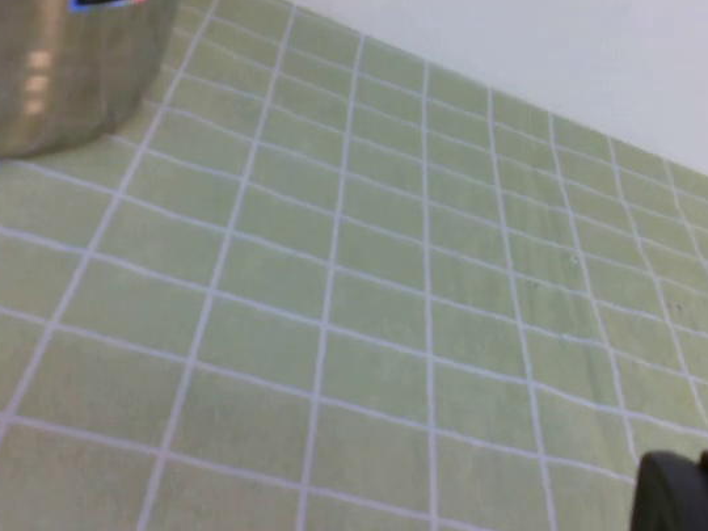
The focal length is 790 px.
How far off is point (623, 397) from whoever took this picture?
=> roughly 0.372 m
camera to point (578, 260) distance pls
=> roughly 0.447 m
Estimate the camera's range to point (606, 210).
=> roughly 0.502 m
How far is point (447, 275) from me, looking through this camera?
=> roughly 0.389 m
What's the as-the-crow-flies distance from point (623, 397) to point (447, 275)?
=> roughly 0.101 m
Compute the depth of point (675, 529) in camera coordinates.
=> roughly 0.092 m
Give me the range from the camera to point (447, 62).
=> roughly 0.560 m
